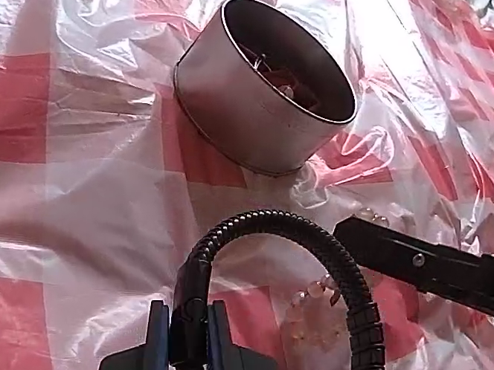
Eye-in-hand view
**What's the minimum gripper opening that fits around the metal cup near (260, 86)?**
~89 millimetres.

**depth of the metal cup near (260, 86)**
~212 millimetres.

